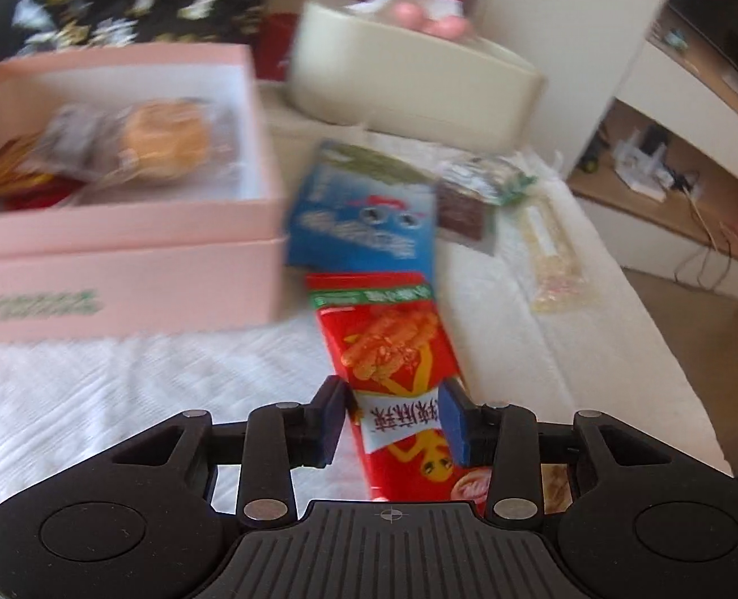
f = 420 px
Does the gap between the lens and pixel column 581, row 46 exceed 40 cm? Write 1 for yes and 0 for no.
1
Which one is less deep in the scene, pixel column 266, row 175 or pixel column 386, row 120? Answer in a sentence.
In the comparison between pixel column 266, row 175 and pixel column 386, row 120, the closer to the camera is pixel column 266, row 175.
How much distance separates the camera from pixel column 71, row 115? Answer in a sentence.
The range from the camera to pixel column 71, row 115 is 20.2 cm.
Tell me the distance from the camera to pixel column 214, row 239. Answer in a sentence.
The depth at pixel column 214, row 239 is 14.2 cm.
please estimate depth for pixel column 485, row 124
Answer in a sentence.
Pixel column 485, row 124 appears at a camera distance of 36.2 cm.
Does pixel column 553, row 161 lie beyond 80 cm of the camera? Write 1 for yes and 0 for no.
1
